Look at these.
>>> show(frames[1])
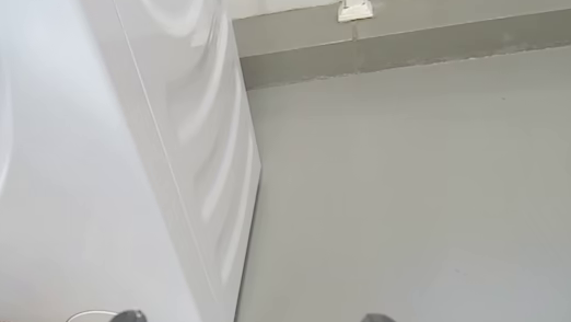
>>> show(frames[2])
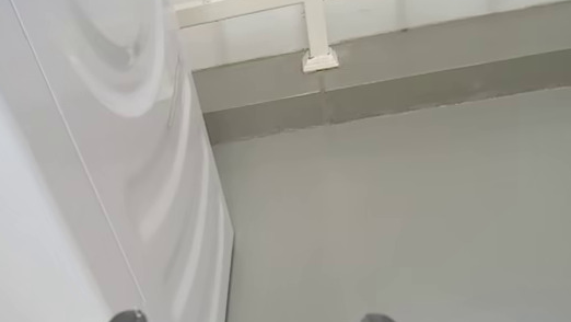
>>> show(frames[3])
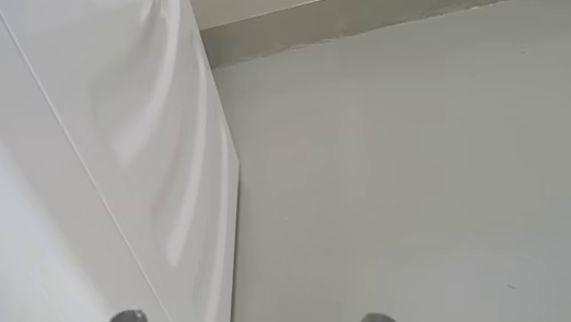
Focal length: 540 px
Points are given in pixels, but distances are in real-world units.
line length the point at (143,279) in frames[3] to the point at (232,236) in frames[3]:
27.2 cm.
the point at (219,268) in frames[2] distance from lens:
65.5 cm.
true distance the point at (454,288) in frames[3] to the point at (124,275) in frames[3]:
31.2 cm.
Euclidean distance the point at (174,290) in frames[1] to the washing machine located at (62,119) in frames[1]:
18.0 cm.
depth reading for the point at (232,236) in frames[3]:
58.6 cm.
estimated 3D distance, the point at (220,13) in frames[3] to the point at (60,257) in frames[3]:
76.8 cm.
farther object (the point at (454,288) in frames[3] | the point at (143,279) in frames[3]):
The point at (454,288) in frames[3].
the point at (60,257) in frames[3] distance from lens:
23.8 cm.
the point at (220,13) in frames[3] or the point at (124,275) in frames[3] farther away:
The point at (220,13) in frames[3].
